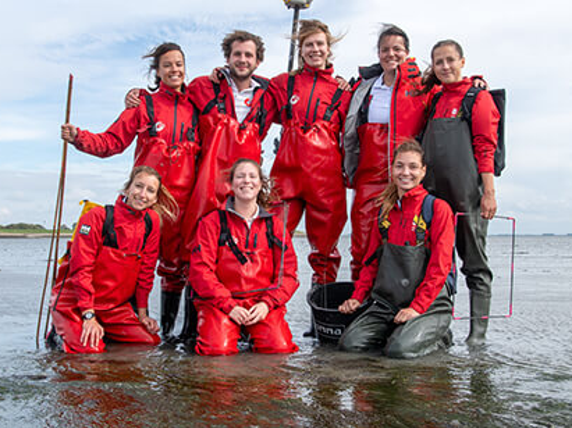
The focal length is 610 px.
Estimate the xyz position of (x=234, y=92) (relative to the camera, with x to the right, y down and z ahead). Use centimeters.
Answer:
(-48, -113, 564)

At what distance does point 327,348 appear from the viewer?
5.25m

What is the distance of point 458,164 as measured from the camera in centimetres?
518

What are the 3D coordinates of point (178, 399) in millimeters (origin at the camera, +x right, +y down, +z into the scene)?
(-597, 1033, 3428)

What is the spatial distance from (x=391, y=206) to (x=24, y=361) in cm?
307

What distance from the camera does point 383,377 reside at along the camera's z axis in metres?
4.08

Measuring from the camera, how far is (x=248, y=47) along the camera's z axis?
554 centimetres

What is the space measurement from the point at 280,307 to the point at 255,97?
1.92 meters

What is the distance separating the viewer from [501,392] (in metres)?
3.74

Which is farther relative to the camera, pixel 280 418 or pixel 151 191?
pixel 151 191

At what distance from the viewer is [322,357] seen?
478 cm

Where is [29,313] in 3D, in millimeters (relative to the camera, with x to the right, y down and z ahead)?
(-3177, 1233, 7580)

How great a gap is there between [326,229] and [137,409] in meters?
2.87

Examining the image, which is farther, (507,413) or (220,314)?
(220,314)

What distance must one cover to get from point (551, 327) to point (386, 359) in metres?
2.95

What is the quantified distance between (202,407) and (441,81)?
11.4 ft

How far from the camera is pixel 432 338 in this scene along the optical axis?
4855 mm

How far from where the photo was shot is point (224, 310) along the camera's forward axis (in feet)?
16.1

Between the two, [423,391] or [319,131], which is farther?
[319,131]

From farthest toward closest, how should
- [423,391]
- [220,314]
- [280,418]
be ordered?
[220,314], [423,391], [280,418]

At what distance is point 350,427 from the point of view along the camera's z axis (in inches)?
117

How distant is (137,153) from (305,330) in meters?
2.50

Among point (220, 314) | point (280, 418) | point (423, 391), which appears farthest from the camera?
point (220, 314)
